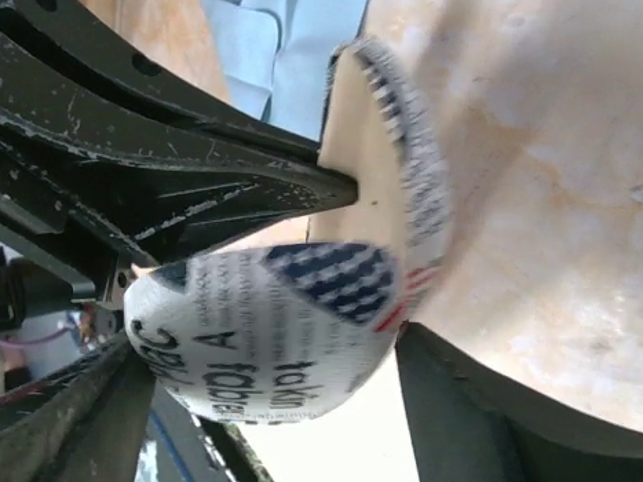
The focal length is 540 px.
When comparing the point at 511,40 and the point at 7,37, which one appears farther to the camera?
the point at 511,40

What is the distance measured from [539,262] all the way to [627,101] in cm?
5.6

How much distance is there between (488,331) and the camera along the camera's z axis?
0.677 ft

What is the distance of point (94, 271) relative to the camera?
18.7cm

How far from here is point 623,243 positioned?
16.7 cm

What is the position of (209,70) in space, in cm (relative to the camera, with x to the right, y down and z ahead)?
(-6.7, -10.1, 32.2)

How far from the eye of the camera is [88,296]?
7.47 inches

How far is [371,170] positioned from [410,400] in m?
0.071

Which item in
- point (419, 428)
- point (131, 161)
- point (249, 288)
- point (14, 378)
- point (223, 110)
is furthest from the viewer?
point (14, 378)

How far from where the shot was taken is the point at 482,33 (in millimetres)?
190

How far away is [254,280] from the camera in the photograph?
9.3cm

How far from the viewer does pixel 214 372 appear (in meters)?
0.111

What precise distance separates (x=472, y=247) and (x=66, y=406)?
158mm

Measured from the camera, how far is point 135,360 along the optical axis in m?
0.122

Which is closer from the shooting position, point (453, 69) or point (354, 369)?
point (354, 369)

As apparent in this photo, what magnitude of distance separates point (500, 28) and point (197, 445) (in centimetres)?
36.2

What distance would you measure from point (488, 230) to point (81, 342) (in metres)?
0.523

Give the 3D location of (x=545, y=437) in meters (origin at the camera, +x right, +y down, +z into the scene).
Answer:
(0.030, 0.026, 0.072)

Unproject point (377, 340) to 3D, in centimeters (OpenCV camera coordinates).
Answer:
(1.1, 2.0, 10.7)

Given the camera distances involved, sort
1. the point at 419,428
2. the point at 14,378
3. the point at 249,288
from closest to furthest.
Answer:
the point at 249,288 → the point at 419,428 → the point at 14,378

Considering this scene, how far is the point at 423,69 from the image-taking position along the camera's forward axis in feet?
0.691

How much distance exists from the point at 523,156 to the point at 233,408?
0.128 metres
